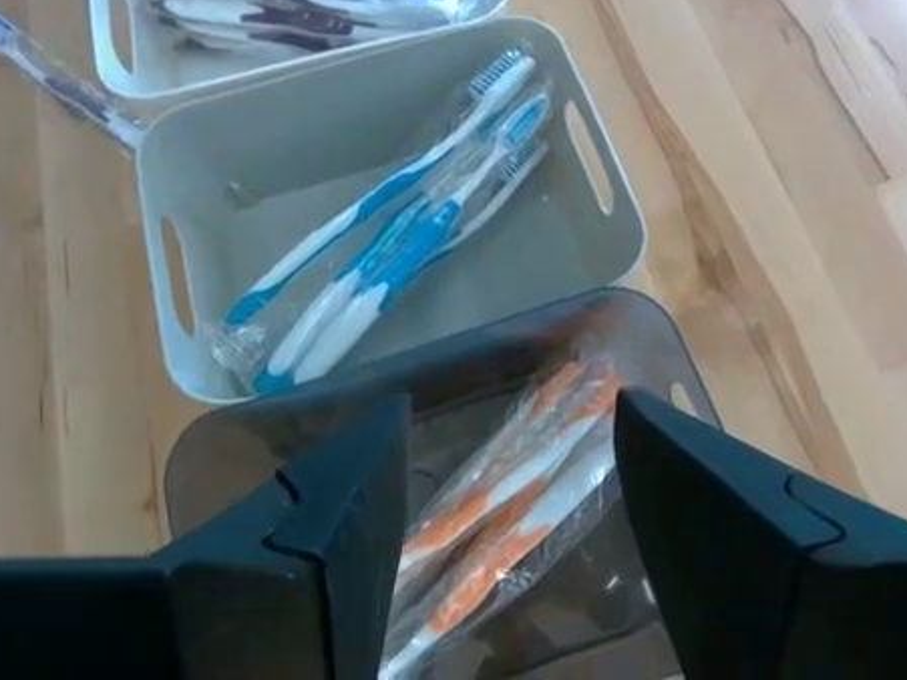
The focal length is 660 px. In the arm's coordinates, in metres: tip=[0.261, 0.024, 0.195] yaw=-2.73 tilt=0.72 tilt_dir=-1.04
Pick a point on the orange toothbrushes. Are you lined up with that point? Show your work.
Orange toothbrushes: pixel (499, 481)
Spot straight below the gripper: (531, 503)
Offset right in the picture: about -0.013 m
Offset up in the picture: about 0.008 m
Picture right, in the arm's axes = (cos(yaw), sin(yaw)) = (cos(-2.73), sin(-2.73)) = (-0.916, -0.400)
Picture up, in the arm's axes = (-sin(yaw), cos(yaw)) = (0.400, -0.916)
Move = offset right * picture right + offset up * picture up = -0.013 * (-0.916, -0.400) + 0.008 * (0.400, -0.916) = (0.015, -0.002) m
New position = tip + move = (0.261, 0.024) + (0.015, -0.002) = (0.276, 0.022) m
Length of the move = sqrt(0.015^2 + (-0.002)^2) = 0.015 m
Lined up (within 0.02 m)? 0.015 < 0.02, so yes
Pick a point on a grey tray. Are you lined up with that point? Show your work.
Grey tray: pixel (208, 457)
Spot straight below the gripper: (531, 503)
Offset right in the picture: about -0.122 m
Offset up in the picture: about 0.014 m
Picture right, in the arm's axes = (cos(yaw), sin(yaw)) = (cos(-2.73), sin(-2.73)) = (-0.916, -0.400)
Picture up, in the arm's axes = (-sin(yaw), cos(yaw)) = (0.400, -0.916)
Move = offset right * picture right + offset up * picture up = -0.122 * (-0.916, -0.400) + 0.014 * (0.400, -0.916) = (0.117, 0.036) m
New position = tip + move = (0.261, 0.024) + (0.117, 0.036) = (0.378, 0.060) m
Length of the move = sqrt(0.117^2 + 0.036^2) = 0.122 m
Lined up (within 0.02 m)? 0.122 >= 0.02, so no
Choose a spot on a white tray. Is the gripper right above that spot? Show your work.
White tray: pixel (600, 178)
Spot straight below the gripper: (531, 503)
Offset right in the picture: about 0.034 m
Offset up in the picture: about 0.141 m
Picture right, in the arm's axes = (cos(yaw), sin(yaw)) = (cos(-2.73), sin(-2.73)) = (-0.916, -0.400)
Picture up, in the arm's axes = (-sin(yaw), cos(yaw)) = (0.400, -0.916)
Move = offset right * picture right + offset up * picture up = 0.034 * (-0.916, -0.400) + 0.141 * (0.400, -0.916) = (0.025, -0.143) m
New position = tip + move = (0.261, 0.024) + (0.025, -0.143) = (0.286, -0.119) m
Length of the move = sqrt(0.025^2 + (-0.143)^2) = 0.145 m
Lined up (within 0.02 m)? 0.145 >= 0.02, so no
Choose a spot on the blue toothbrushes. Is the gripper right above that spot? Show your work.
Blue toothbrushes: pixel (407, 250)
Spot straight below the gripper: (531, 503)
Offset right in the picture: about -0.053 m
Offset up in the picture: about 0.111 m
Picture right, in the arm's axes = (cos(yaw), sin(yaw)) = (cos(-2.73), sin(-2.73)) = (-0.916, -0.400)
Picture up, in the arm's axes = (-sin(yaw), cos(yaw)) = (0.400, -0.916)
Move = offset right * picture right + offset up * picture up = -0.053 * (-0.916, -0.400) + 0.111 * (0.400, -0.916) = (0.093, -0.080) m
New position = tip + move = (0.261, 0.024) + (0.093, -0.080) = (0.354, -0.056) m
Length of the move = sqrt(0.093^2 + (-0.080)^2) = 0.123 m
Lined up (within 0.02 m)? 0.123 >= 0.02, so no
